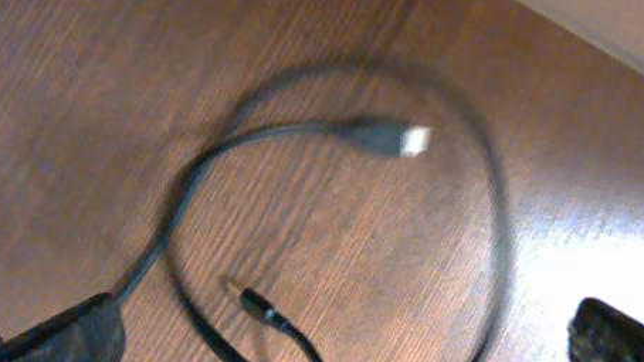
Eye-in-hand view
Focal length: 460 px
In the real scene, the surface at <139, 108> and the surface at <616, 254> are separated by 11.4 inches, point to point.
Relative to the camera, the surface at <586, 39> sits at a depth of 10.4 inches.
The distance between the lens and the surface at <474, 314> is 10.3 inches.
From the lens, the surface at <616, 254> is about 10.4 inches away.
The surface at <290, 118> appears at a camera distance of 10.4 inches.
